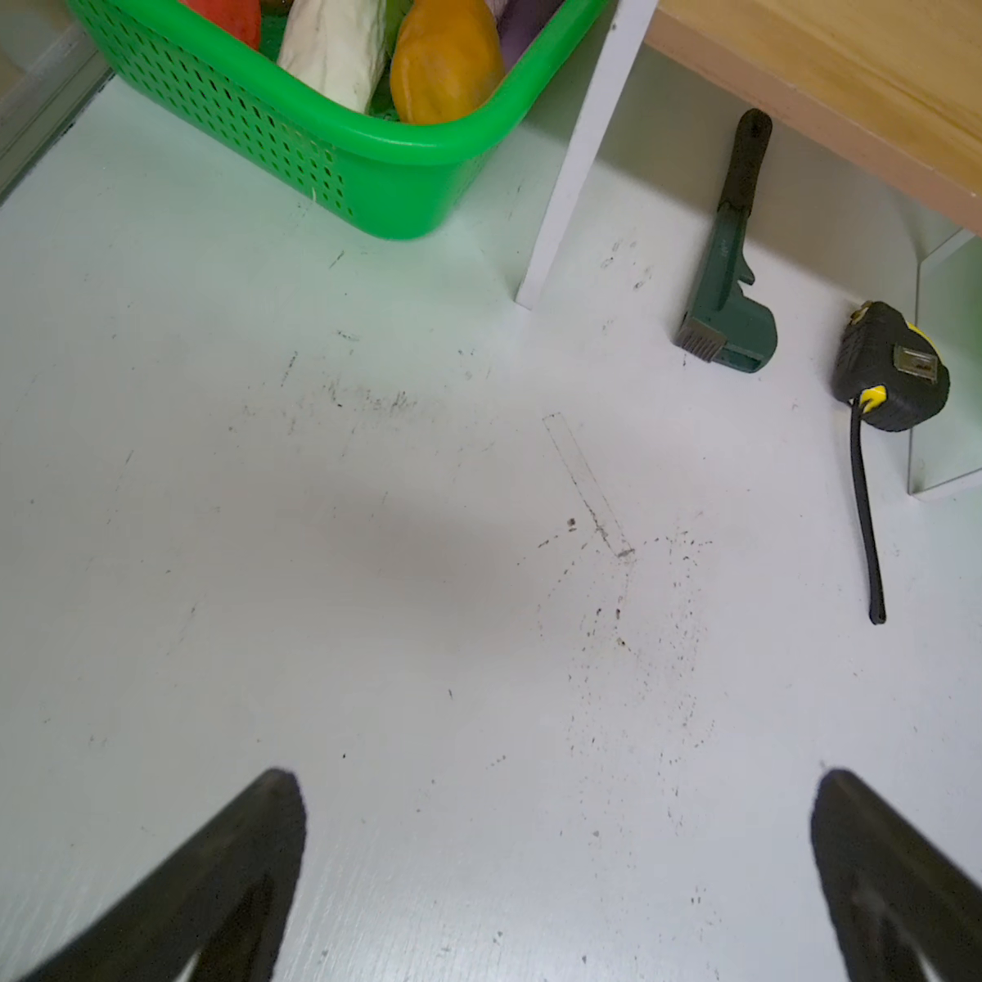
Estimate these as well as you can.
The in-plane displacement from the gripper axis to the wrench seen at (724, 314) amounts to 11 centimeters to the right and 3 centimeters up.
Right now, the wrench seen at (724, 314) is 31 centimeters from the gripper tips.
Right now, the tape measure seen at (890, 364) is 36 centimeters from the gripper tips.
